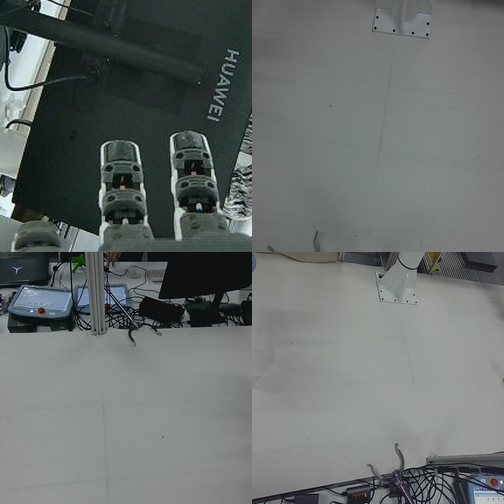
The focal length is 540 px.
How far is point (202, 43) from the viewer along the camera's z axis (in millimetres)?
782

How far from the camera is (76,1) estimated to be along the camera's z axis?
0.841m

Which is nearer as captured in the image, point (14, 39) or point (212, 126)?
point (212, 126)

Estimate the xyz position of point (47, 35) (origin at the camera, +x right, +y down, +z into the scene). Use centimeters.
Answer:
(-10.7, -12.4, 74.0)

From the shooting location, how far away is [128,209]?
21.1 centimetres

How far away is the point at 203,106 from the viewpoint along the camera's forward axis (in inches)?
30.62

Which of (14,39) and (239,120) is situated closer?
(239,120)

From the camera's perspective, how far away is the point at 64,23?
0.735 m

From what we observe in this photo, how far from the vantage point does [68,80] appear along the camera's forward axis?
2.539ft

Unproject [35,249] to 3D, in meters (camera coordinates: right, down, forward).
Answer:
(-0.030, 0.040, 0.183)

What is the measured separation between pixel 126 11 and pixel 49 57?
0.345 metres

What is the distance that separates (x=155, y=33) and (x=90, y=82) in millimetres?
125

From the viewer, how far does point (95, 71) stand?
2.708 feet

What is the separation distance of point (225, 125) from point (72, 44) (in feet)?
0.799

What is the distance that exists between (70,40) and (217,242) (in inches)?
24.81

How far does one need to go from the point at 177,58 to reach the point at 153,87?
8.6cm

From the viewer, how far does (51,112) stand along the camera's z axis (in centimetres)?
84.9

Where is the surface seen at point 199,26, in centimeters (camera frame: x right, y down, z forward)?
(10.7, -14.7, 78.5)

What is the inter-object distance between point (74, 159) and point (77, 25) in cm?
21.3

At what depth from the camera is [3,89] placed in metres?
0.978
